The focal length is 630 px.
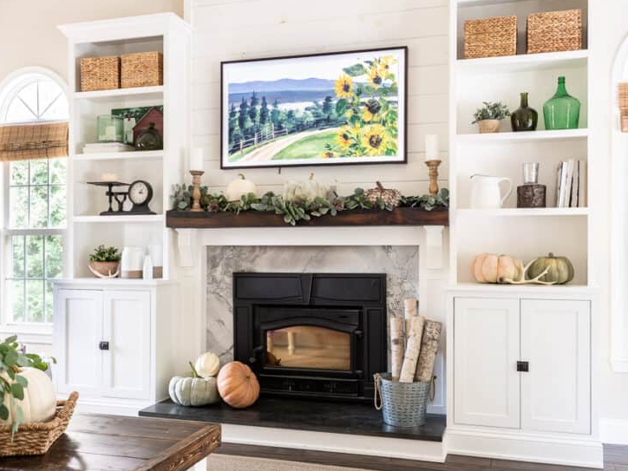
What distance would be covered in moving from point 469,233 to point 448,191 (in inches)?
15.7

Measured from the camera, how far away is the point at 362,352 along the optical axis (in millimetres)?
3957

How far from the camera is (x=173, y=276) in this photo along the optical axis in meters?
4.26

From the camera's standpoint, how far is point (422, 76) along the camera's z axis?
12.9ft

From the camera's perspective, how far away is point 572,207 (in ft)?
11.5

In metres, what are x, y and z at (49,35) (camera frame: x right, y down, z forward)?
(-2.04, -1.54, 4.96)

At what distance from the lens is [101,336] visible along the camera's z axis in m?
4.16

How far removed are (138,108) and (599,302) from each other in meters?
3.25

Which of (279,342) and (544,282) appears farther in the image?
(279,342)

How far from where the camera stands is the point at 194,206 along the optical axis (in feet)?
13.5

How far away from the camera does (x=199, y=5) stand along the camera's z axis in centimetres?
441

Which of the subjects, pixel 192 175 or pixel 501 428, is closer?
pixel 501 428

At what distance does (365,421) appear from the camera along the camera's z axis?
140 inches

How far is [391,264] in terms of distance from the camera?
395cm

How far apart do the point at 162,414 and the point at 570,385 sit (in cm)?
231

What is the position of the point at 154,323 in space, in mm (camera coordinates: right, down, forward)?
(-1017, 561, 4029)

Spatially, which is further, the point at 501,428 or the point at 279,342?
the point at 279,342

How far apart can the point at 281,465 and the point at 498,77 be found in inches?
102

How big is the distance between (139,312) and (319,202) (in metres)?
1.39

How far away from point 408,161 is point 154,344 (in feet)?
6.50

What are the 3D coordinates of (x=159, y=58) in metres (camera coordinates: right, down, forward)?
(-1.03, -1.18, 4.26)
